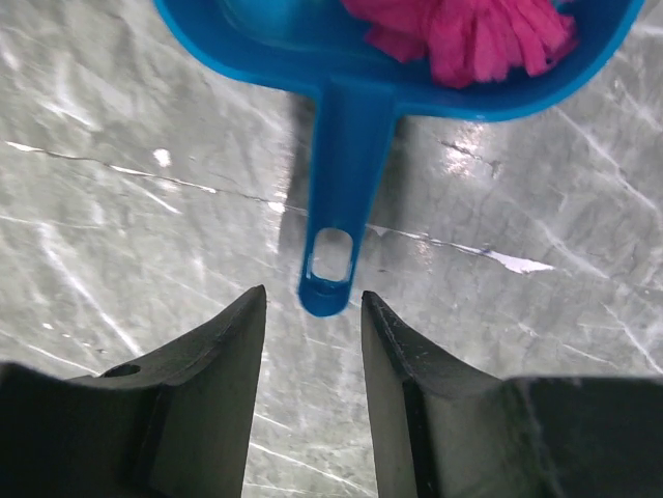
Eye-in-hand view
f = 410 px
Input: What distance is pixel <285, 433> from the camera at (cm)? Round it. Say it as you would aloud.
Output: Twenty-four centimetres
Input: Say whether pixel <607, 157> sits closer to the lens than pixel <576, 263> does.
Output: Yes
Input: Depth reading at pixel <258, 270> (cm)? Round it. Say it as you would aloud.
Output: Seventeen centimetres
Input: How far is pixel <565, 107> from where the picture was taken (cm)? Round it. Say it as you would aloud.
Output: Twelve centimetres
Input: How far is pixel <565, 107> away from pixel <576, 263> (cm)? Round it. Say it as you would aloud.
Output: Six centimetres
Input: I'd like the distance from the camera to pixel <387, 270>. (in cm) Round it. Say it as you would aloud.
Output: Sixteen centimetres
